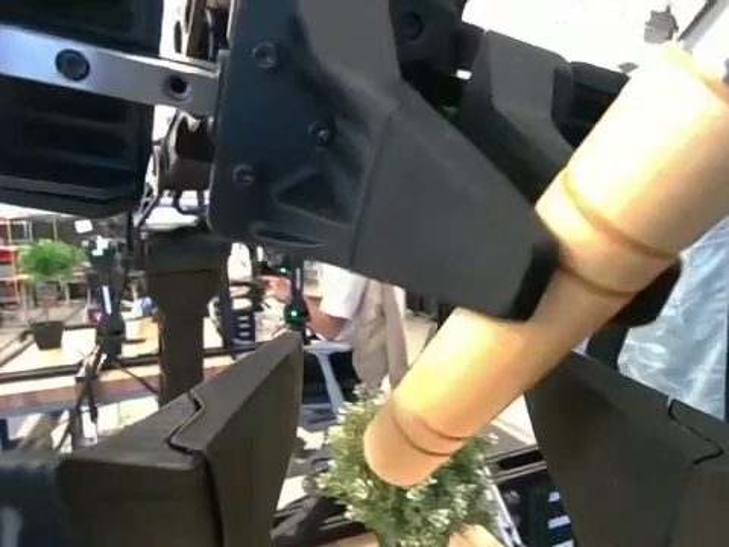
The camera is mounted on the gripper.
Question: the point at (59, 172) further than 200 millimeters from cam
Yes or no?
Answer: No

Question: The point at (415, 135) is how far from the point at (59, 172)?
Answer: Approx. 89 millimeters

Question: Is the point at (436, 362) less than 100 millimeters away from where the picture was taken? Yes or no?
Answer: Yes

